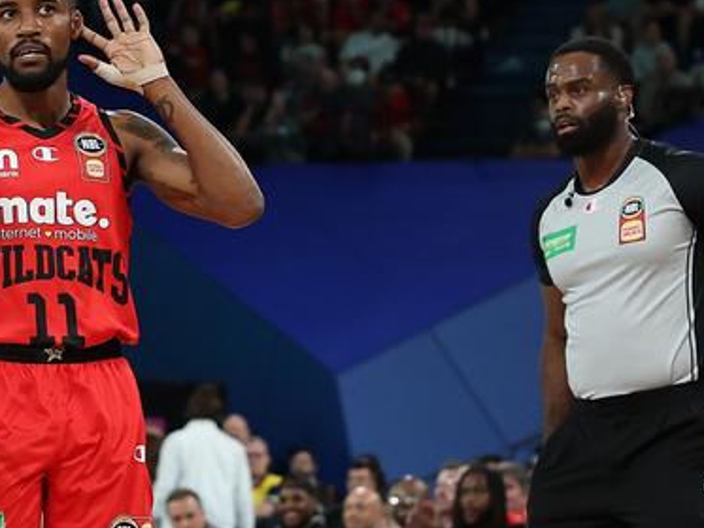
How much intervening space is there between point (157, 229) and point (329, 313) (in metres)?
1.65

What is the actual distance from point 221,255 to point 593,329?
40.5 ft

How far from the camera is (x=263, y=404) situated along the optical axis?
1781cm

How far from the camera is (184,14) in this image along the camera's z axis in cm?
2028

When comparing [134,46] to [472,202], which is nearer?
[134,46]

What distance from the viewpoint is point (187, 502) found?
12.7m

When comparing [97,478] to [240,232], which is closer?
[97,478]

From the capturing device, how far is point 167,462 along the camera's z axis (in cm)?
1421

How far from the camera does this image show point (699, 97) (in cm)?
1728

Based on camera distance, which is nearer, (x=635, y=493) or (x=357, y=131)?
(x=635, y=493)

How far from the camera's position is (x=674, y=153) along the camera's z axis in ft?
19.3

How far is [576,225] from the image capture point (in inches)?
233

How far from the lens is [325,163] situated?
17895 millimetres

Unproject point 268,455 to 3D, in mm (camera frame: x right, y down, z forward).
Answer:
(-661, 1524, 17467)

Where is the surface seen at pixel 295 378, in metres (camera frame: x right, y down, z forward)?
(-0.45, 0.91, 17.57)

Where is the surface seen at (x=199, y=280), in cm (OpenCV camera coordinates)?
(-126, 13, 1805)

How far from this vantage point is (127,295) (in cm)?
547

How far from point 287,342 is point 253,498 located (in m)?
2.27

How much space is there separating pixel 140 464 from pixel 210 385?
8.99 metres

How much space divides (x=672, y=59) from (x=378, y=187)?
2.56 m

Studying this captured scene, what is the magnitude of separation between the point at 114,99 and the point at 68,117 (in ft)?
41.1
